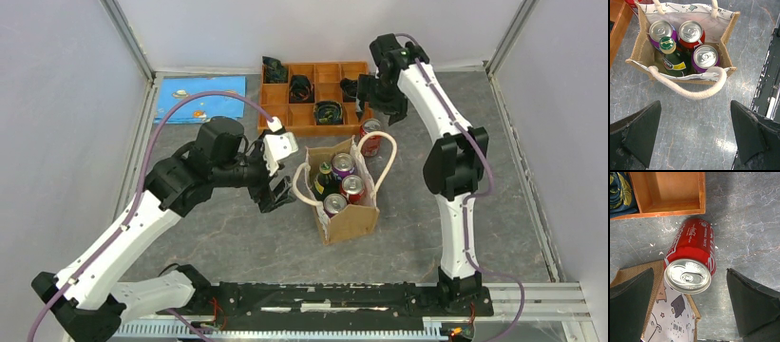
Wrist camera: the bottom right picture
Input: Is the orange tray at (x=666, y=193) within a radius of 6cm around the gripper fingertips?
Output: No.
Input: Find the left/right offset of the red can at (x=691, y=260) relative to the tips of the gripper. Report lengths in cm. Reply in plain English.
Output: Close to 0.2cm to the right.
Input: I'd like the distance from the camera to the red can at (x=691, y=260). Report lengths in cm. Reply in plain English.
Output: Maybe 14.5cm.
